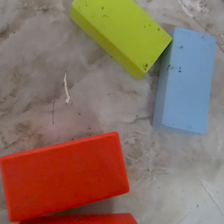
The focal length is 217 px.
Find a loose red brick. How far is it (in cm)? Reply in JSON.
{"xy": [63, 177], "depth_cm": 10.5}
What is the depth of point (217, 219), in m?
0.144
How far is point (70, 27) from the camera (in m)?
0.145
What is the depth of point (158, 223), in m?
0.139
